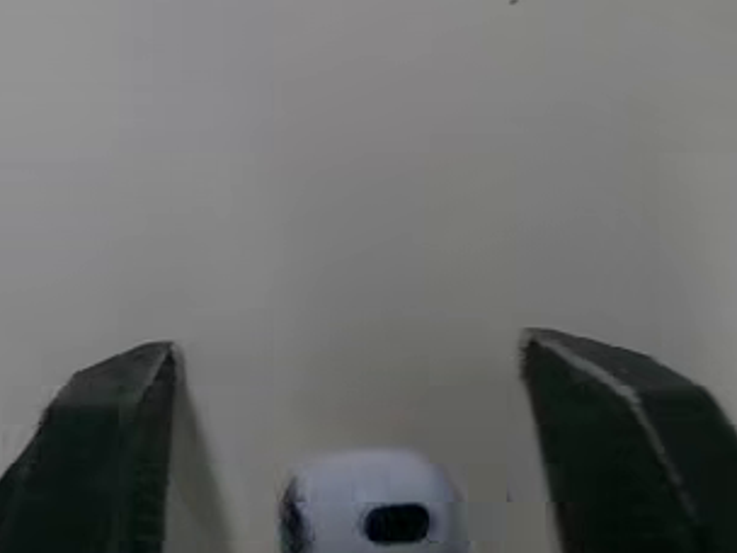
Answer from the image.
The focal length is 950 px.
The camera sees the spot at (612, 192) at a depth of 11.5 centimeters.
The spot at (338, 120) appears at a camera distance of 11.1 centimeters.
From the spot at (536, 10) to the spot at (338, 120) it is 2.8 centimeters.
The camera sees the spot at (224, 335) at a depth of 10.6 centimeters.
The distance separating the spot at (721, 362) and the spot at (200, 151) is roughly 6.6 centimeters.
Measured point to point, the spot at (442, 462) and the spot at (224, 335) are 2.8 centimeters apart.
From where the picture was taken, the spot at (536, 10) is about 11.7 centimeters away.
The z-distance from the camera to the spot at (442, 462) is 10.6 centimeters.
